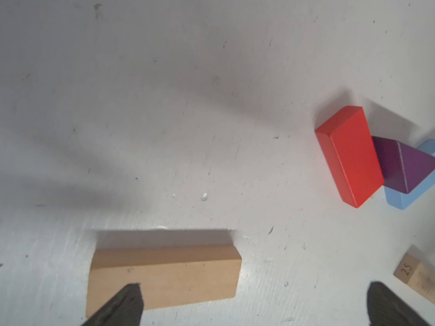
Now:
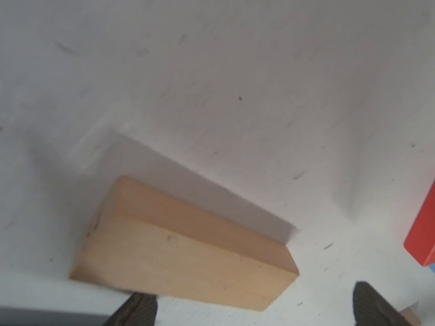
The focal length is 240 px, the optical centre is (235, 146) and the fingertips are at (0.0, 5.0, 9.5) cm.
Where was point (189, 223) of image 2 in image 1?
[143, 259]
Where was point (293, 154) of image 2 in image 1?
[190, 187]
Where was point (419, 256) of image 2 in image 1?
[352, 202]
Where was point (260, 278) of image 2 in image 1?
[211, 273]
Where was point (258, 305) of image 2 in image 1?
[227, 293]
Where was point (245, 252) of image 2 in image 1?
[188, 260]
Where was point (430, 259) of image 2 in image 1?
[357, 200]
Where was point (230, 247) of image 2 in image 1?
[175, 261]
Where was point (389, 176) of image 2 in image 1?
[276, 163]
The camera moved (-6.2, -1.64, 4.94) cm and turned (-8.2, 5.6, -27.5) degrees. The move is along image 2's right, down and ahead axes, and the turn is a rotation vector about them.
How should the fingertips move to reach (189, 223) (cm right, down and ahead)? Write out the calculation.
Match in image 1: (143, 259)
Lens distortion: small
Corrected for the turn = (143, 259) rotated by (8.2, -5.6, 27.5) degrees = (85, 165)
Shift in x = 85 - 189 = -104 px
Pixels from centre = 85 - 235 = -150 px
Depth = (focal length * move right - pixels from centre * move ahead) / shift = (240 * (-6.2) - (-150) * 4.94) / (-104) = (-1488 - (-741)) / (-104) = -747 / (-104) = 7.2 cm
Right of the camera = (x - centre x) * depth / focal length = (189 - 235) * 7.2 / 240 = -1.4 cm
Down from the camera = (y - centre y) * depth / focal length = (223 - 146) * 7.2 / 240 = 2.3 cm
Offset = (right, down, depth) - fingertips = (-1.4, 2.3, 7.2) - (0.0, 5.0, 9.5) = (-1.4, -2.7, -2.3) cm
Would closing now pinch that exact spot? no
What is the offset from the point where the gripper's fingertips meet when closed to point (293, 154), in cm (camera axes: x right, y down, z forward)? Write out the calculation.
Match in image 1: (190, 187)
Lens distortion: small
Corrected for the turn = (190, 187) rotated by (8.2, -5.6, 27.5) degrees = (160, 123)
Shift in x = 160 - 293 = -133 px
Pixels from centre = 160 - 235 = -75 px
Depth = (focal length * move right - pixels from centre * move ahead) / shift = (240 * (-6.2) - (-75) * 4.94) / (-133) = (-1488 - (-370.5)) / (-133) = -1117.5 / (-133) = 8.4 cm
Right of the camera = (x - centre x) * depth / focal length = (293 - 235) * 8.4 / 240 = 2.0 cm
Down from the camera = (y - centre y) * depth / focal length = (154 - 146) * 8.4 / 240 = 0.3 cm
Offset = (right, down, depth) - fingertips = (2.0, 0.3, 8.4) - (0.0, 5.0, 9.5) = (2.0, -4.7, -1.1) cm
Would closing now pinch that exact spot? no
